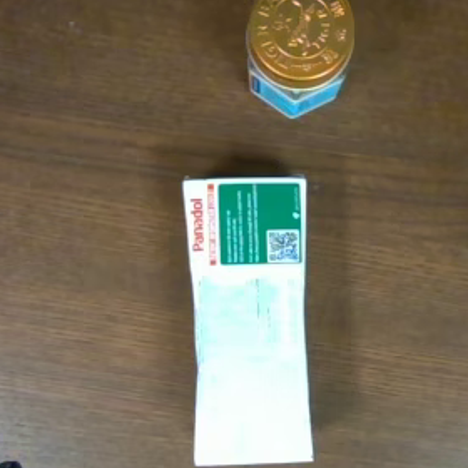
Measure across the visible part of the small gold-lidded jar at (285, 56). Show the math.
Physical span: about 3.7 cm
Endpoints: (249, 56), (350, 56)
Span in the image = 350 - 249 = 101 px
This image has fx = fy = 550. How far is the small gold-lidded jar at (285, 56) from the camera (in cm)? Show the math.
Depth = focal length * physical span / span in the image = 550 * 3.7 / 101 = 20.1 cm
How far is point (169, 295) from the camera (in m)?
0.252
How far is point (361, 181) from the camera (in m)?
0.254
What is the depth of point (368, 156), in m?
0.254
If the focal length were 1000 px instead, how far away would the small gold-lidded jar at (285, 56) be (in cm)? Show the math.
Depth = focal length * physical span / span in the image = 1000 * 3.7 / 101 = 36.6 cm
